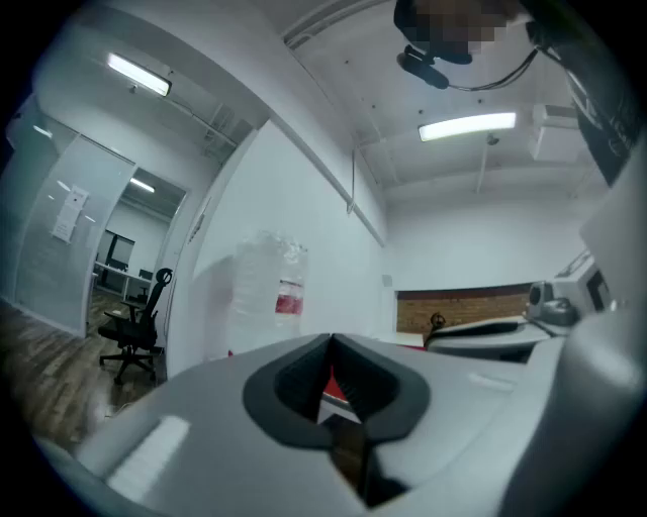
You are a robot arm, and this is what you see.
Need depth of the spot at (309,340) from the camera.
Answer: 94 mm
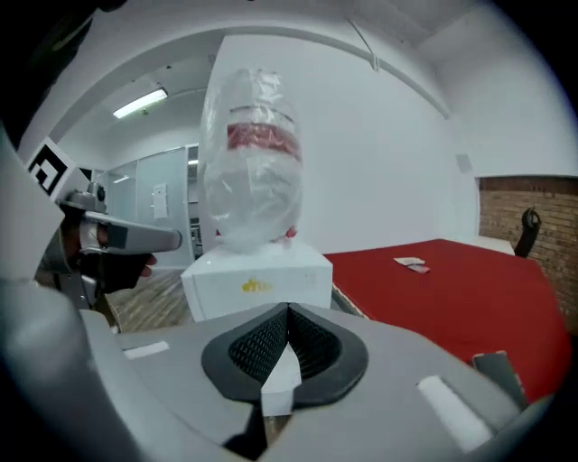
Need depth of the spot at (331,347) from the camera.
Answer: 61 mm
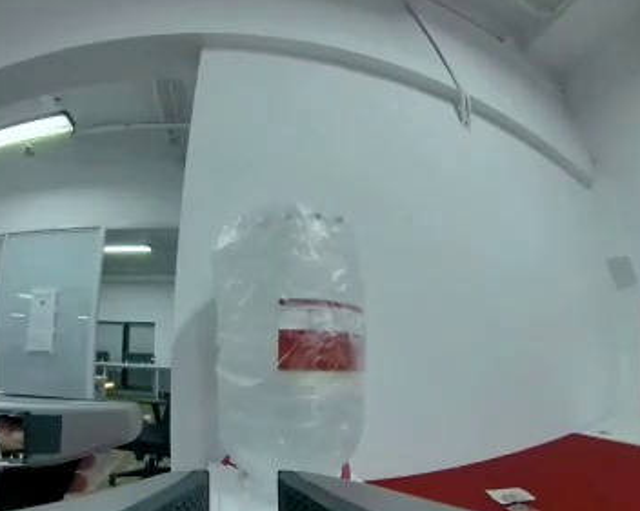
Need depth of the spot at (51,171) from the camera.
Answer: 2146 mm
